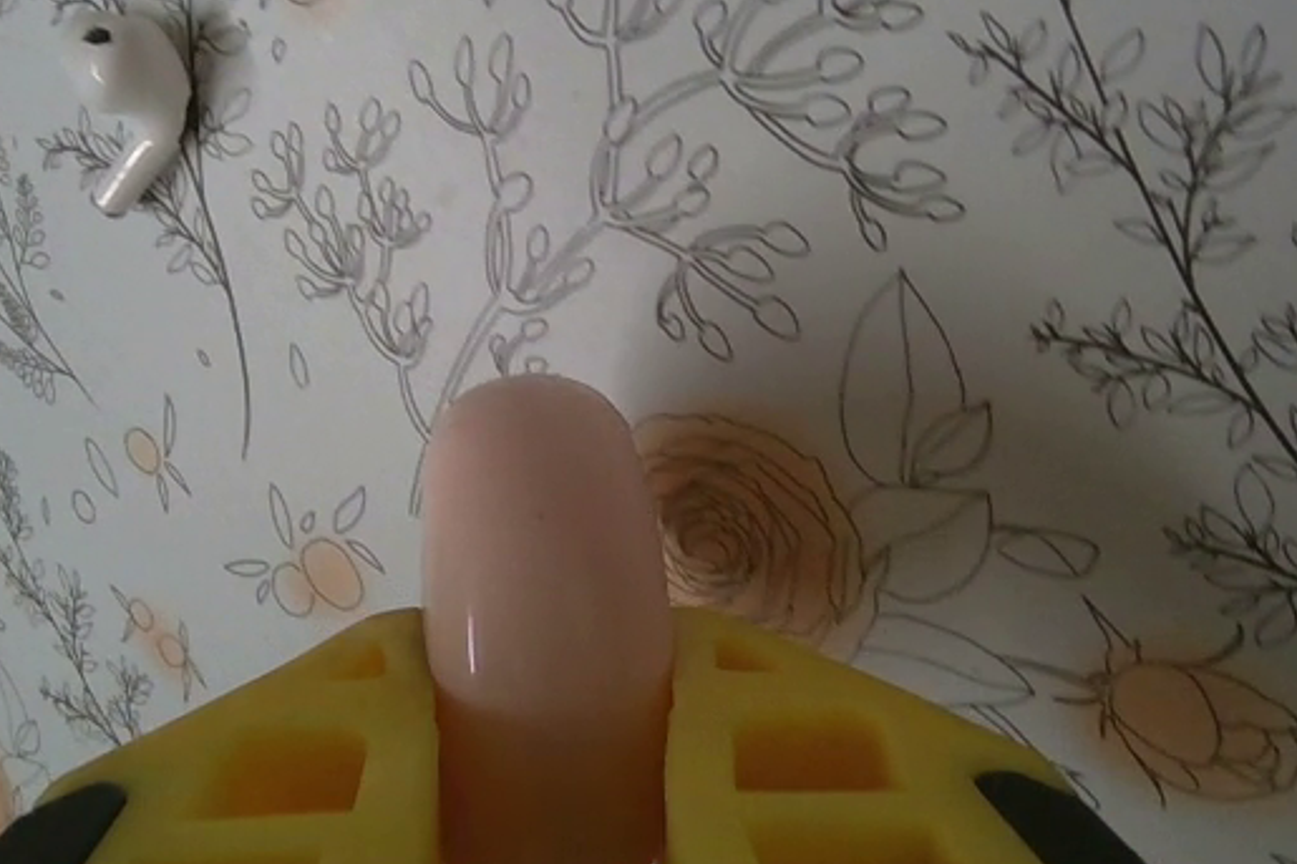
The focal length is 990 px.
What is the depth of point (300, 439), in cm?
15.7
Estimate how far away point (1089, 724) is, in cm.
11.4
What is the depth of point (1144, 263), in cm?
10.1
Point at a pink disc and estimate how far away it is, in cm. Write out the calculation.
Pixel: (540, 520)
Endpoints: (424, 634), (671, 634)
Apparent span = 671 − 424 = 247 px
Physical span ≈ 2.0 cm
Distance = focal length × physical span / apparent span = 990 × 2.0 / 247 = 8.0 cm
